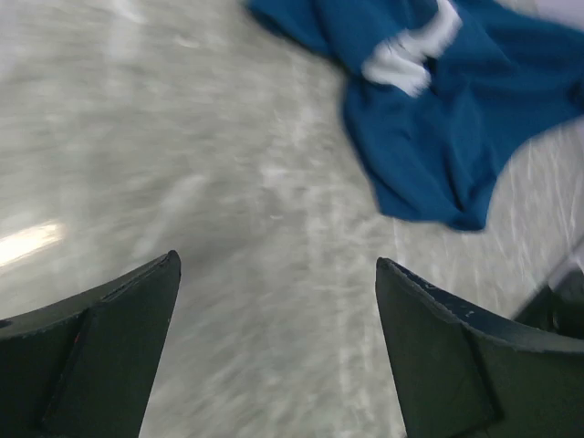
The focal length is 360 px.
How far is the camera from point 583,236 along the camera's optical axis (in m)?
0.576

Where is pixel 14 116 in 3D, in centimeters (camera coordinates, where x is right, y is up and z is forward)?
(-17.5, 6.6, 22.4)

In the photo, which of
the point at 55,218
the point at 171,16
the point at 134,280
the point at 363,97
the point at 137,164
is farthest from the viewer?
the point at 363,97

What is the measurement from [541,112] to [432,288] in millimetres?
479

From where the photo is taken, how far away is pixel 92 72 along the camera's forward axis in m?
0.247

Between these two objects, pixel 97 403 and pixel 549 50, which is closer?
pixel 97 403

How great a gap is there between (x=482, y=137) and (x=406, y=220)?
6.07 inches

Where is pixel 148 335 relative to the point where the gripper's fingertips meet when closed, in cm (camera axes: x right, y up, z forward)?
(-4.1, -2.0, -3.2)

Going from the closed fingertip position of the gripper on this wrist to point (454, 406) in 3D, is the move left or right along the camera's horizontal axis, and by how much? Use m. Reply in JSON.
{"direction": "right", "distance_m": 0.042}

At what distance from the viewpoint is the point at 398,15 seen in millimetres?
331

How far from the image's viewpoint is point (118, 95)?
10.01 inches

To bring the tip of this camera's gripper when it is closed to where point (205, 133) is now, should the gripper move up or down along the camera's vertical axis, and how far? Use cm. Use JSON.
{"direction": "up", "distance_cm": 8.7}

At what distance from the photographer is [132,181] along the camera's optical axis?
25.4 cm

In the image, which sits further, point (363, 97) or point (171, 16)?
point (363, 97)

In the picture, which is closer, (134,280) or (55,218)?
(134,280)

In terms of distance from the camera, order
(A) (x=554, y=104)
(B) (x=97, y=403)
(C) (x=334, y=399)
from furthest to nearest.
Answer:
1. (A) (x=554, y=104)
2. (C) (x=334, y=399)
3. (B) (x=97, y=403)

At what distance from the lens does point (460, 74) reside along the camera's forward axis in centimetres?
38.7

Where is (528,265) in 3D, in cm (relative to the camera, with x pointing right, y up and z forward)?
(33.0, -6.2, 49.0)

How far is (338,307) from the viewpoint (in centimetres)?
32.9

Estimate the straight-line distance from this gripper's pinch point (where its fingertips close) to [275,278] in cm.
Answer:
15.5

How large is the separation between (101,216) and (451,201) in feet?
1.099

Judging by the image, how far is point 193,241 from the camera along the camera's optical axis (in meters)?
0.271

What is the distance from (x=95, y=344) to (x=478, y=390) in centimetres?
8.6

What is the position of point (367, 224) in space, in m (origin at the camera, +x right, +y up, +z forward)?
(0.076, -0.004, 0.355)

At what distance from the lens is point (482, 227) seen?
1.310 feet

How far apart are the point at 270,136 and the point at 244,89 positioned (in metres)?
0.045

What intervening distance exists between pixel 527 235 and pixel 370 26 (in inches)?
14.83
